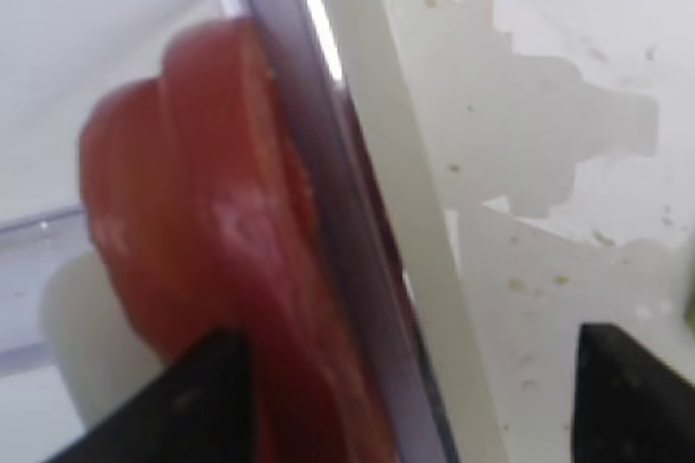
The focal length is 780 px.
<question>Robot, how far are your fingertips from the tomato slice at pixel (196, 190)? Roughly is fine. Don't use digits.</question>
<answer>two inches</answer>
